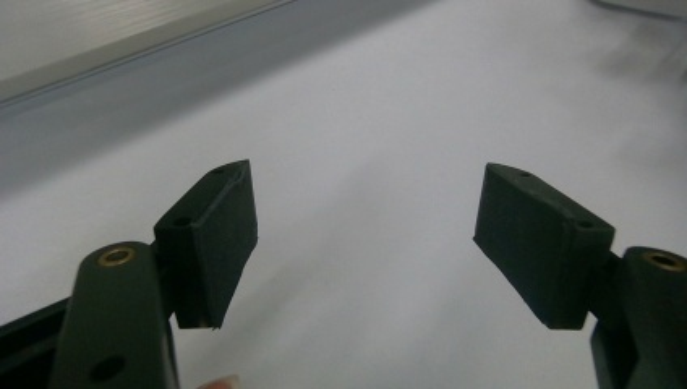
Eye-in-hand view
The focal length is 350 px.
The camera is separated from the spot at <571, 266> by 0.074 metres.
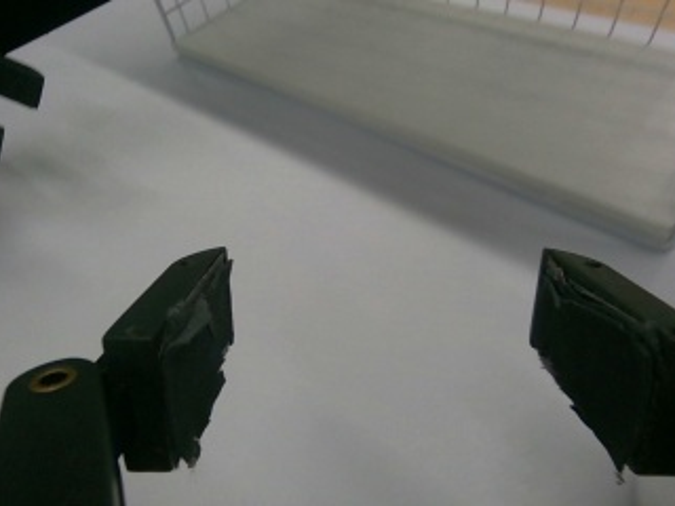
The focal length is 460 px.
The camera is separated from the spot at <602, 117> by 0.294 metres.
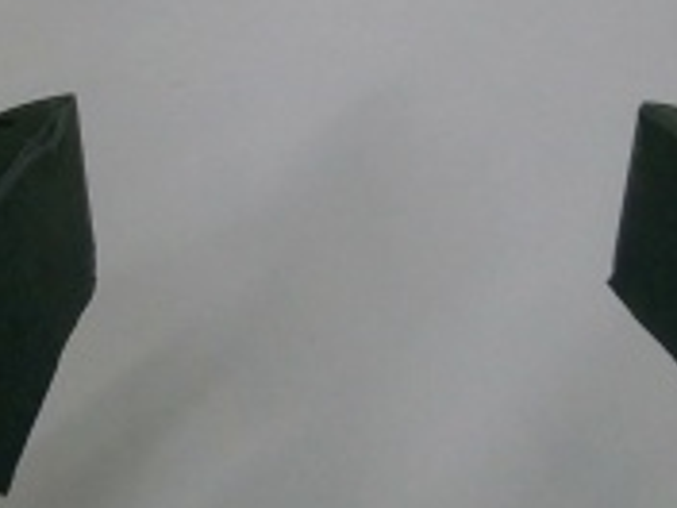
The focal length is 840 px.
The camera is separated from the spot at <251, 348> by 0.153 metres.
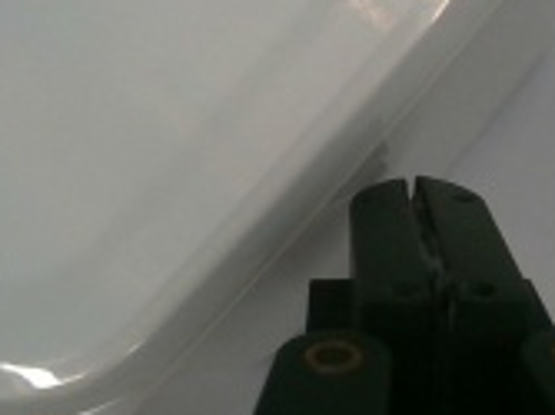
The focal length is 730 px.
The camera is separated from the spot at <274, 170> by 0.085 metres.
